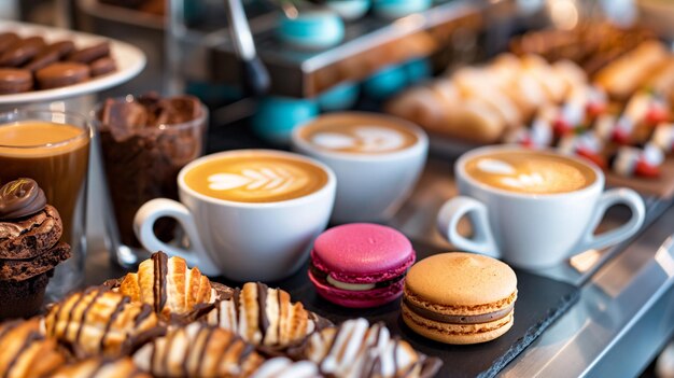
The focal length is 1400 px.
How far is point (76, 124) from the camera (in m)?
0.75
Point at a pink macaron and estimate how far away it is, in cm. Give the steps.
Location: (361, 264)
Opposite edges: (309, 270), (415, 257)
Apparent size = √((415 - 309)² + (270 - 257)²) = 107 px
Actual size ≈ 5.4 cm
Distance from the camera = focal length · actual size / apparent size = 1400 · 5.4 / 107 = 70.7 cm
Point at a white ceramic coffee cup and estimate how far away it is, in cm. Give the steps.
Location: (534, 217)
Opposite edges: (439, 214), (642, 221)
Apparent size = √((642 - 439)² + (221 - 214)²) = 203 px
Actual size ≈ 11.3 cm
Distance from the camera = focal length · actual size / apparent size = 1400 · 11.3 / 203 = 77.9 cm
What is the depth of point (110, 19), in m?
0.93
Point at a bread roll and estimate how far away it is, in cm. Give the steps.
Location: (631, 70)
Opposite edges: (605, 89), (663, 45)
Apparent size = √((663 - 605)² + (89 - 45)²) = 73 px
Actual size ≈ 5.9 cm
Distance from the camera = focal length · actual size / apparent size = 1400 · 5.9 / 73 = 113.2 cm
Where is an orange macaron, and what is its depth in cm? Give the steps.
Location: (460, 297)
Opposite edges: (403, 298), (516, 297)
Apparent size = √((516 - 403)² + (298 - 297)²) = 113 px
Actual size ≈ 5.6 cm
Distance from the camera = focal length · actual size / apparent size = 1400 · 5.6 / 113 = 69.4 cm
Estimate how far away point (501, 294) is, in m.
0.69
